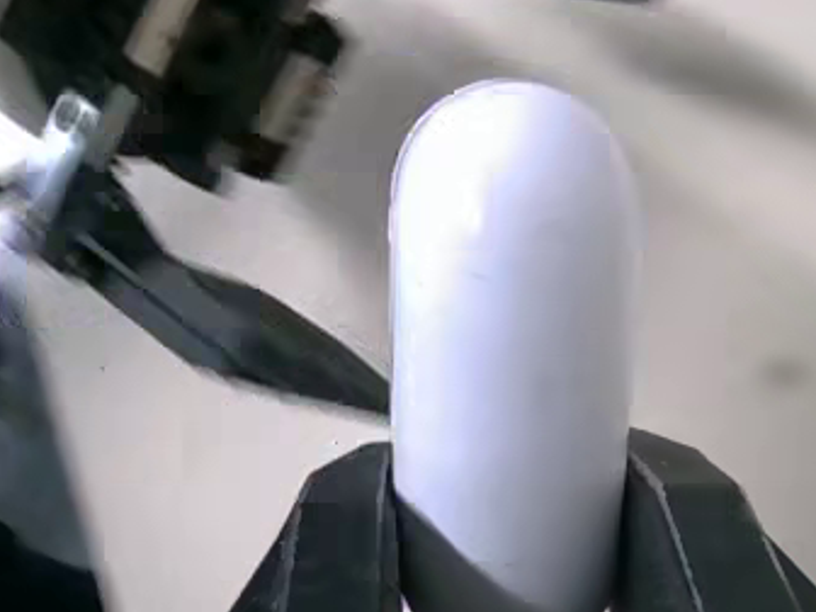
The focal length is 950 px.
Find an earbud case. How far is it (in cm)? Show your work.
Position in the image: (513, 295)
Endpoints: (389, 374), (630, 374)
Size in the image = 630 - 389 = 241 px
Physical size ~ 2.0 cm
Depth = focal length * physical size / size in the image = 950 * 2.0 / 241 = 7.9 cm
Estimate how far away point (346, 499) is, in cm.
7.8
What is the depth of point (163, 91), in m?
0.18
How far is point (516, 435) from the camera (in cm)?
7.6
